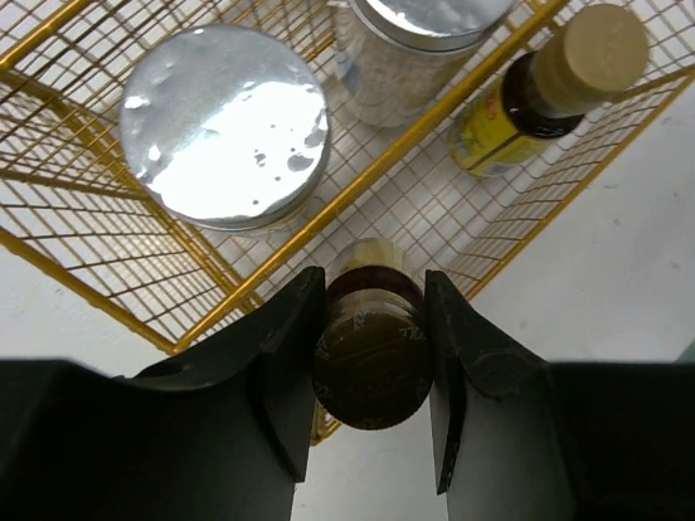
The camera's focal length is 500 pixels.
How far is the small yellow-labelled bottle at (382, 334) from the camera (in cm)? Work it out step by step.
Physical span ~ 2.3 cm
Edge pixels: (321, 334), (424, 334)
Apparent span = 424 - 321 = 103 px
Depth = focal length * physical span / apparent span = 500 * 2.3 / 103 = 11.2 cm
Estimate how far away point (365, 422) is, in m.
0.112
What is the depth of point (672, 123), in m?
0.359
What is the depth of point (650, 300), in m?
0.358
